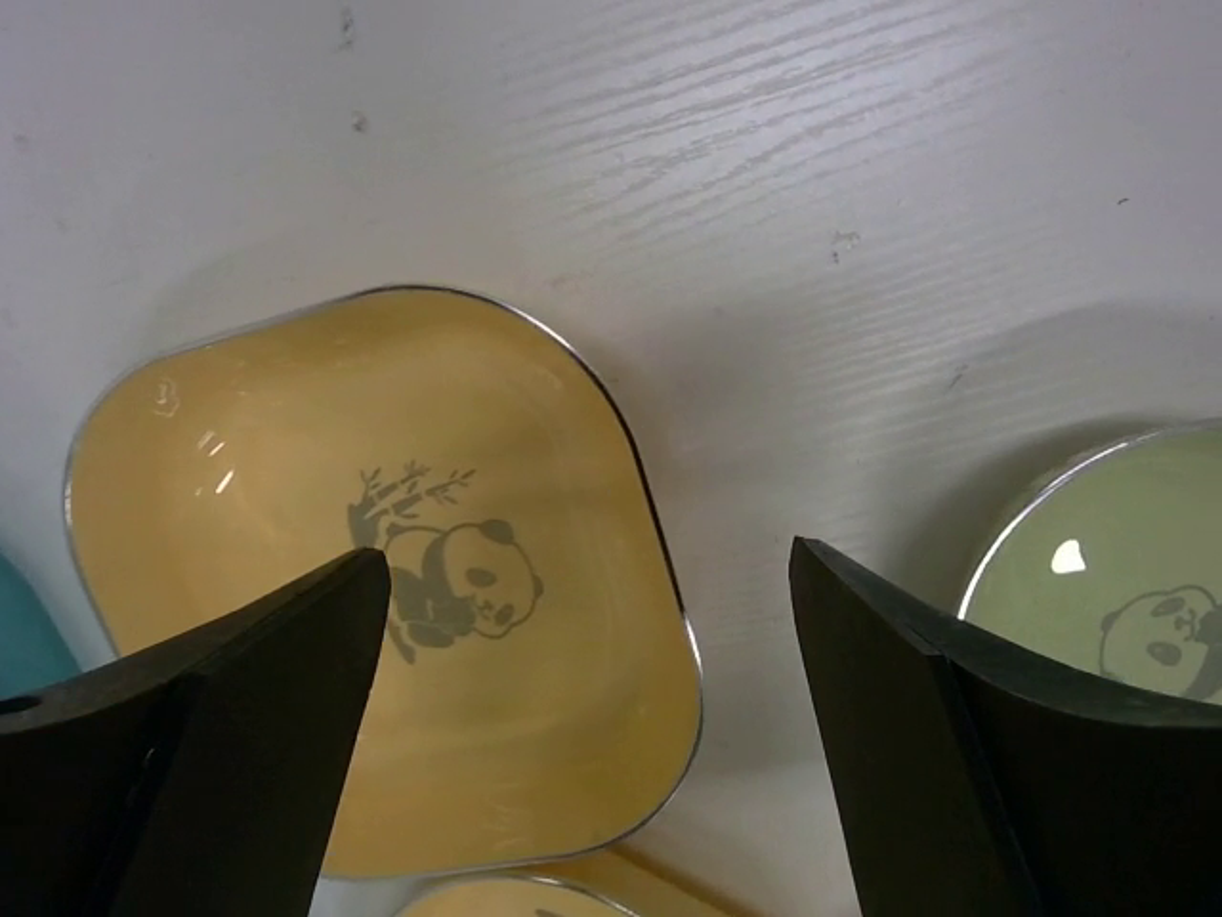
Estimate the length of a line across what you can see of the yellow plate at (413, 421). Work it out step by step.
True size ≈ 14.5 cm
Edges: (297, 316), (469, 868)
Size in pixels = √((469 − 297)² + (868 − 316)²) = 578 px
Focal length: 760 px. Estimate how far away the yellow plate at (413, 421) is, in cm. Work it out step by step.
Depth = focal length × true size / size in pixels = 760 × 14.5 / 578 = 19.1 cm
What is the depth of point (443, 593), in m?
0.209
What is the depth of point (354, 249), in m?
0.188
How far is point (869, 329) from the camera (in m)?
0.177
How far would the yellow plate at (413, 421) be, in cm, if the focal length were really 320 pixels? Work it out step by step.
Depth = focal length × true size / size in pixels = 320 × 14.5 / 578 = 8.0 cm
